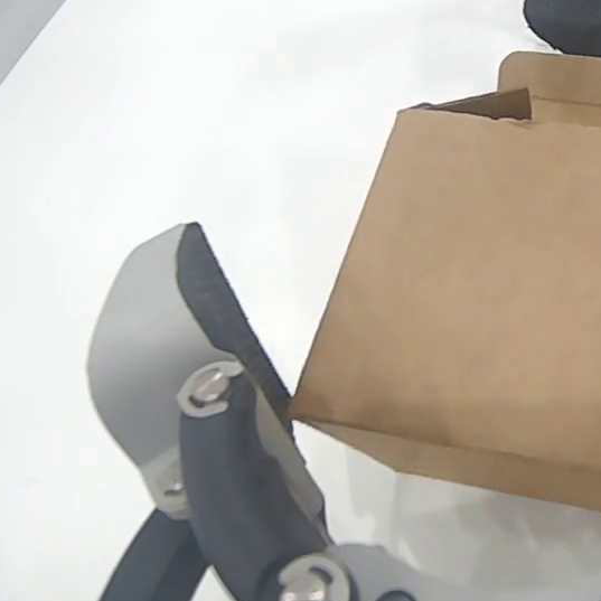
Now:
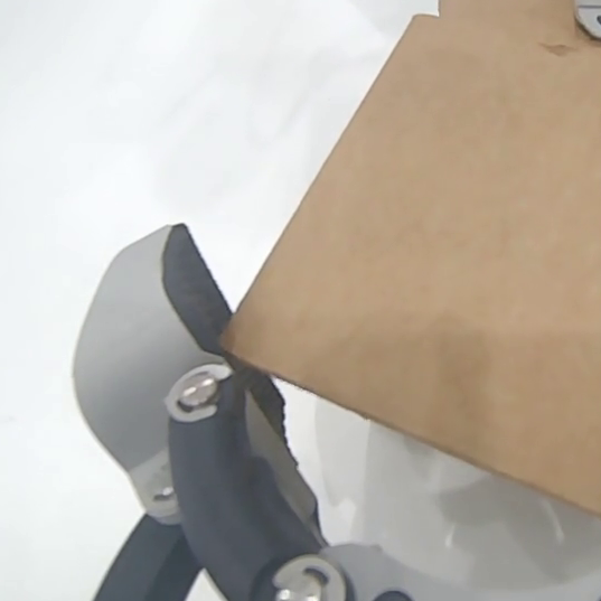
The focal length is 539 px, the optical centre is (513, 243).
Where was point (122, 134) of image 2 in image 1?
[148, 202]
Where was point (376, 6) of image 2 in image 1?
[390, 86]
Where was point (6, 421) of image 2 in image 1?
[30, 480]
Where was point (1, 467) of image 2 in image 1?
[25, 525]
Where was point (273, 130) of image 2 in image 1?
[293, 202]
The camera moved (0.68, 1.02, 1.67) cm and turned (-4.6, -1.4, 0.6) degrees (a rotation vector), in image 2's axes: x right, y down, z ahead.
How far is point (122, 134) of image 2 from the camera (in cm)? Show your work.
Same point in image 1: (148, 202)
Lens distortion: too large to triangulate
Depth by eye ≈ 21.8 cm
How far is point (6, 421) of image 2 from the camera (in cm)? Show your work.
Same point in image 1: (30, 480)
Lens distortion: too large to triangulate
Depth by eye ≈ 16.9 cm
